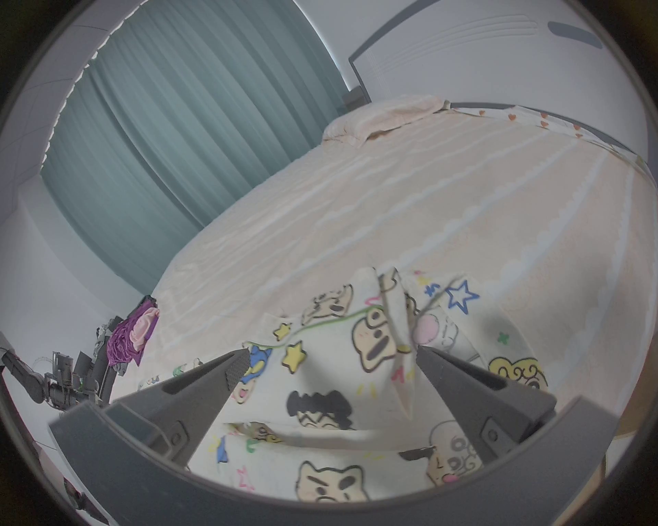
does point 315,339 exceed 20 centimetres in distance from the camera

no

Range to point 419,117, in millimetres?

roughly 495 millimetres

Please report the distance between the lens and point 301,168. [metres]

roughly 0.725 metres

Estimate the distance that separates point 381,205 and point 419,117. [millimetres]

roughly 580 millimetres

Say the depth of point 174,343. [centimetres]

roughly 28.5 centimetres

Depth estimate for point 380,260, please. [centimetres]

roughly 18.2 centimetres

